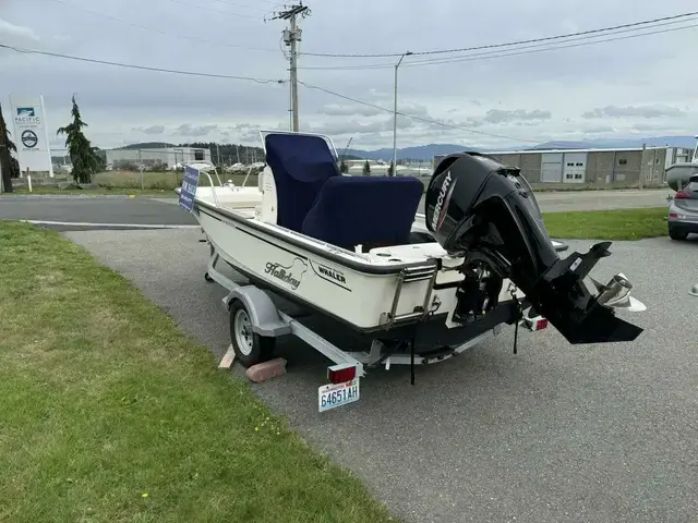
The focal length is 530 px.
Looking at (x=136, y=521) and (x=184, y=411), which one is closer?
(x=136, y=521)

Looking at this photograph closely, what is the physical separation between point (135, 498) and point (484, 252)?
7.43 ft

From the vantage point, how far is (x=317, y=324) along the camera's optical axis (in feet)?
16.8

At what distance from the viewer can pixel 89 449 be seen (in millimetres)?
3086

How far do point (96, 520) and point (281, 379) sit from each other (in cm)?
191

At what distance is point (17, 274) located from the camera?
7145 millimetres

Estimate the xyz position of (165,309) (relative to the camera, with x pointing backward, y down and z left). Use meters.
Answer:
(-6.08, 0.55, 2.09)

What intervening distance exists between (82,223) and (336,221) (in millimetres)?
11259

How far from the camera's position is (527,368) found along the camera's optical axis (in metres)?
4.59

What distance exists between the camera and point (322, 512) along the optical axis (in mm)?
2666

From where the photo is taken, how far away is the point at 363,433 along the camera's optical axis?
354cm

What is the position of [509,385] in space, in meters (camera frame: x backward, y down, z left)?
(-4.27, 0.99, -1.29)

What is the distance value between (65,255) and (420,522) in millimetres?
7789

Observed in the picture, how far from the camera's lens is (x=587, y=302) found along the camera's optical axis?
2.79 m

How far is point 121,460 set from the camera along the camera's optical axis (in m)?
3.00

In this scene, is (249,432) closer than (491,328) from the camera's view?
Yes

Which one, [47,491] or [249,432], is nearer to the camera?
[47,491]

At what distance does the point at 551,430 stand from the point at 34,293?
5.80 meters

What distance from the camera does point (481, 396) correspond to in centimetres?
408

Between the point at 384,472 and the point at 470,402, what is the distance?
3.72ft

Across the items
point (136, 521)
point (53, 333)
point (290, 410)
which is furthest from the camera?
point (53, 333)

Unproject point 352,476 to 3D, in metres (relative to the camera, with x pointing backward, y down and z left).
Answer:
(-3.02, 1.22, -0.02)

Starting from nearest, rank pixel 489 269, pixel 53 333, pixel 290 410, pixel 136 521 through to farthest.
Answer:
pixel 136 521 < pixel 489 269 < pixel 290 410 < pixel 53 333
